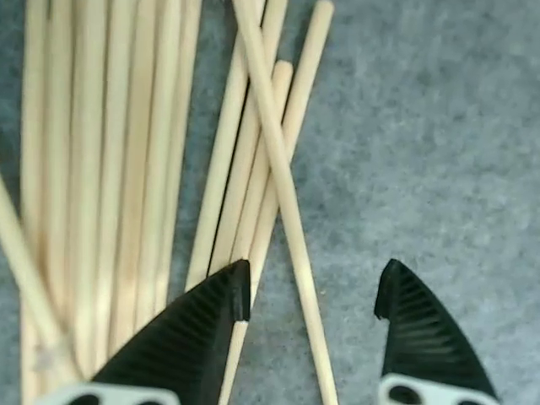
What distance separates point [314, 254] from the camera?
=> approximately 131 millimetres
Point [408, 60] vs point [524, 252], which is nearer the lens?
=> point [408, 60]
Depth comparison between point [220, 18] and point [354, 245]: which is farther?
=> point [354, 245]
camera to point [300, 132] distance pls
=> approximately 122 millimetres
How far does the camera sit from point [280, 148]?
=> approximately 117 millimetres
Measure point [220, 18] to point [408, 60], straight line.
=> approximately 60 millimetres
